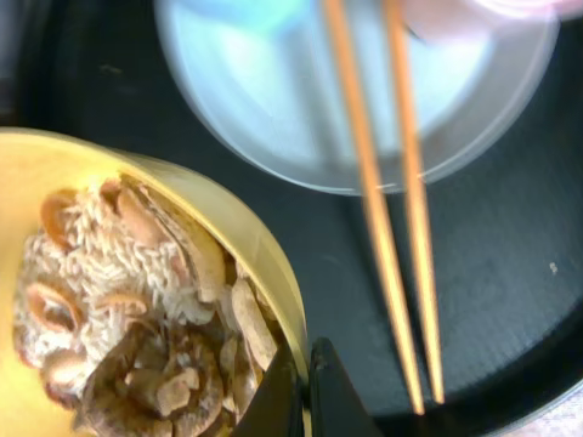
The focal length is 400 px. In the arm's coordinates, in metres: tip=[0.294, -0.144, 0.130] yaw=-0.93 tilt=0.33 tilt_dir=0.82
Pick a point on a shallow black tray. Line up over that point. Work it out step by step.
Shallow black tray: pixel (570, 200)
Going straight down, the gripper lands at: (323, 249)
Gap right in the image ≈ 0.134 m
Gap up in the image ≈ 0.030 m
Image right, in the arm's axes = (cos(yaw), sin(yaw)) = (cos(-0.93), sin(-0.93)) = (0.598, -0.802)
Image up, in the arm's axes = (-sin(yaw), cos(yaw)) = (0.802, 0.598)
Move = gap right · image right + gap up · image up = 0.134 · (0.598, -0.802) + 0.030 · (0.802, 0.598) = (0.104, -0.090) m
New position = tip + move = (0.294, -0.144) + (0.104, -0.090) = (0.398, -0.234) m
Length of the move = √(0.104² + (-0.090)²) = 0.138 m
Already lined up (within 0.02 m)? 0.138 ≥ 0.02, so no
